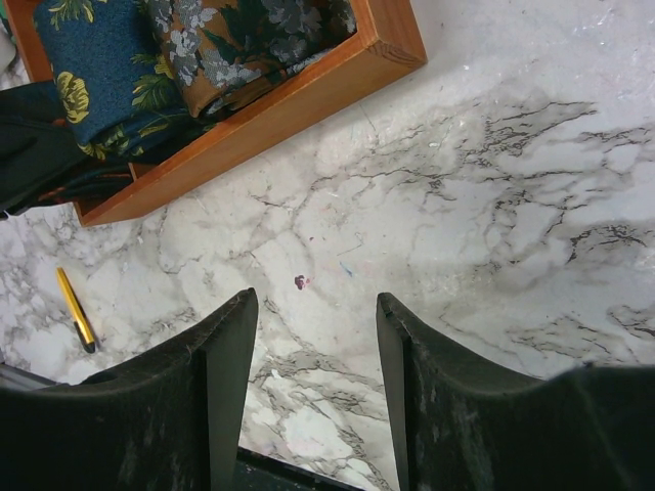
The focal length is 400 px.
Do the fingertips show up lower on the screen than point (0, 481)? No
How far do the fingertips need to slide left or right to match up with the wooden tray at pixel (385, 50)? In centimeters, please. right 2.7
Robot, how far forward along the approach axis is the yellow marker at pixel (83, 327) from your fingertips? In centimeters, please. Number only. 12.9
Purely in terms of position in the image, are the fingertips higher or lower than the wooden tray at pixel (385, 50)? Lower
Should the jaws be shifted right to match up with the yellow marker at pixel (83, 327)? No
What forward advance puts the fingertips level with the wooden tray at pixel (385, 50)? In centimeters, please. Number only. 7.1
